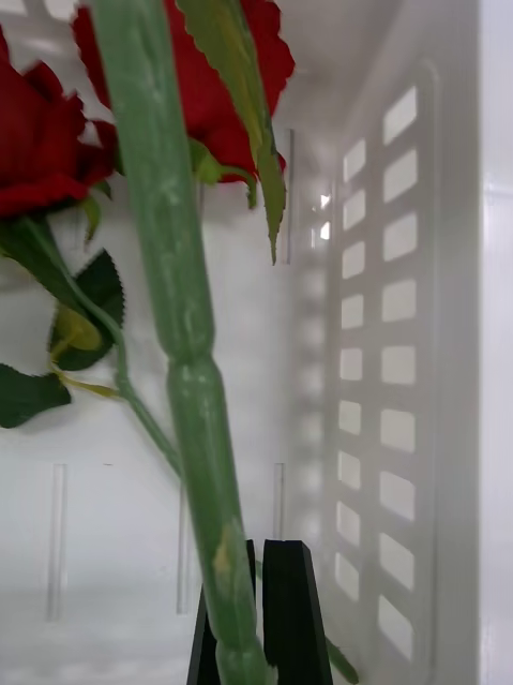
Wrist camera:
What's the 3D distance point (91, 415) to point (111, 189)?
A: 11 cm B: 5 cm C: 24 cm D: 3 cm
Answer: A
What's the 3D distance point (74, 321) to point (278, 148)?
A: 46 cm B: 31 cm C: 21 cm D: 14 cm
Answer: D
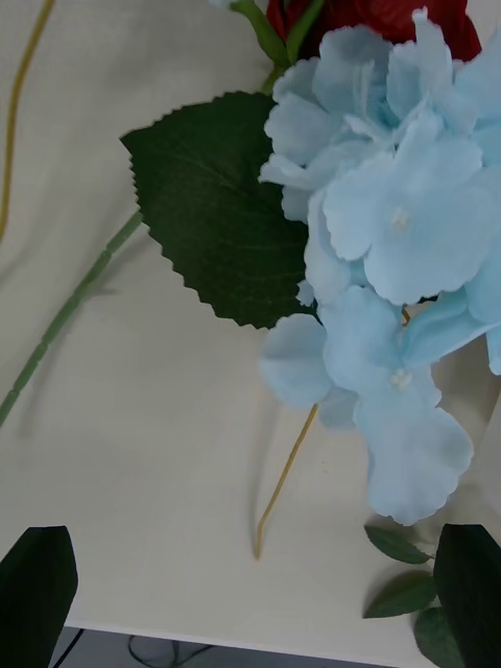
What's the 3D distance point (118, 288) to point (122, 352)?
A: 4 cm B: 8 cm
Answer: A
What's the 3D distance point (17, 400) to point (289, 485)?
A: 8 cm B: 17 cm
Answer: B
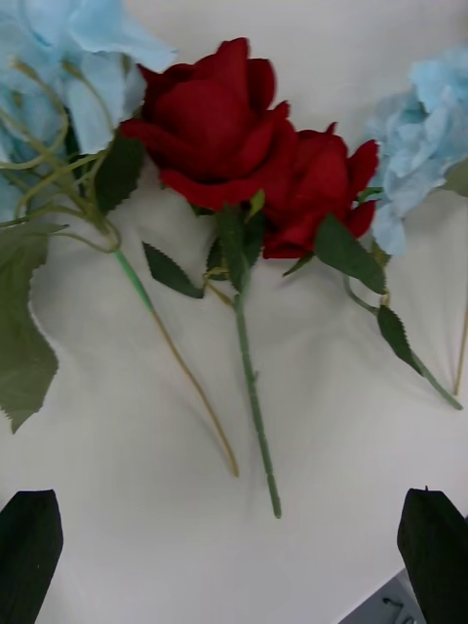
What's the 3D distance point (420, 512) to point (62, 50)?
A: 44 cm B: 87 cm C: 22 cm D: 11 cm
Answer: C
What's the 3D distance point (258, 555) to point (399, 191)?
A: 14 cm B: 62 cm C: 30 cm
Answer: C
